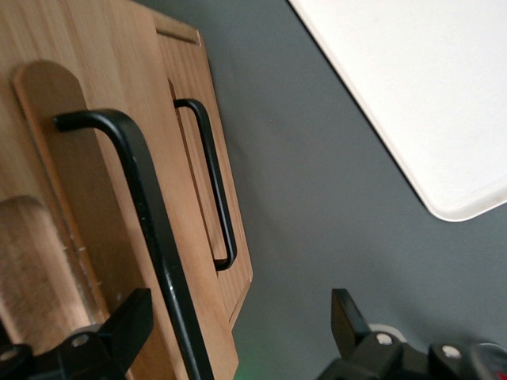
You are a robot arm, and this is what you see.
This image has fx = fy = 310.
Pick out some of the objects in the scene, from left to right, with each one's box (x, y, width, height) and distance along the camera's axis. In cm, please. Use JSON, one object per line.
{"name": "wooden box with handles", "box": [0, 0, 252, 379], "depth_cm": 13.1}
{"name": "white plastic tray", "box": [290, 0, 217, 222], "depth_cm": 32.4}

